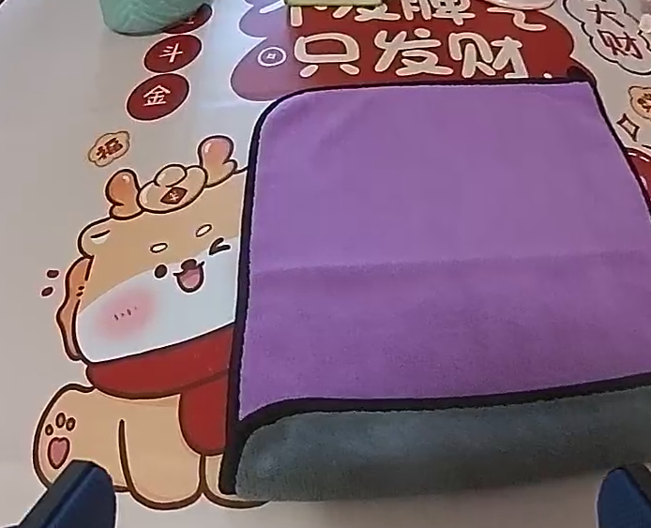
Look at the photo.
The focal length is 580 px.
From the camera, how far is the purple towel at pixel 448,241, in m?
Approximately 0.367 m.
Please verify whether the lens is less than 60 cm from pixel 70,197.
Yes
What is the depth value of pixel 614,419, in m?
Pixel 614,419 sits about 0.279 m away.
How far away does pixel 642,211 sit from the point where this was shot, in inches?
14.9 in, roughly.
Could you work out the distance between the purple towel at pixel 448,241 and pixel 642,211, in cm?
It comes to 15.4 cm.
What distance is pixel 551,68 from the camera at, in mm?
Roughly 482 mm from the viewpoint.
